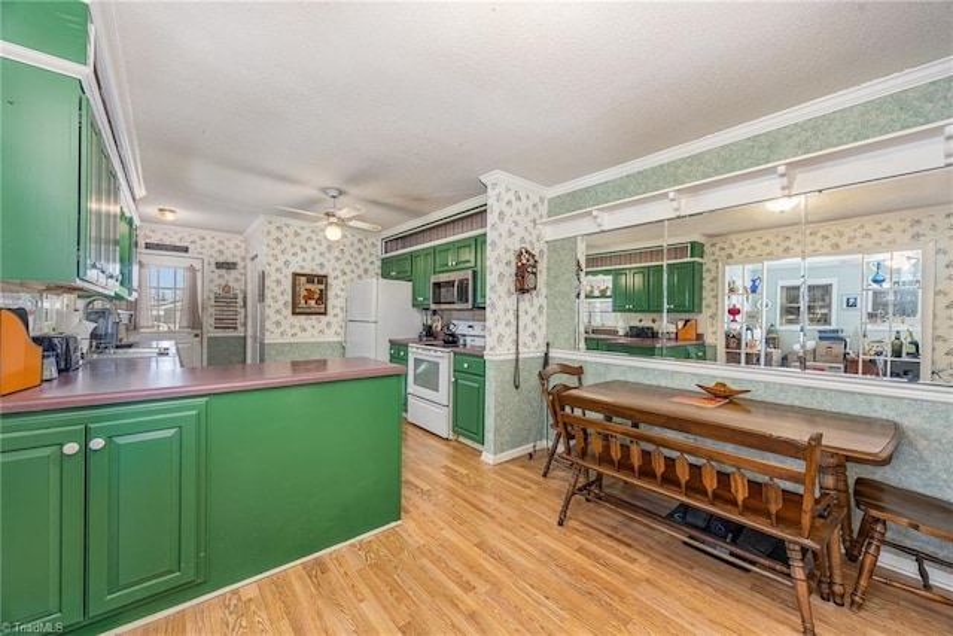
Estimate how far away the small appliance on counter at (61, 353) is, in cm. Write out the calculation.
Edges: (32, 339), (78, 340)
Real size ~ 22.7 cm
Size in the image = sqrt((78 - 32)**2 + (340 - 339)**2) = 46 px
Focal length ~ 370 px
Depth = focal length * real size / size in the image = 370 * 22.7 / 46 = 182.6 cm
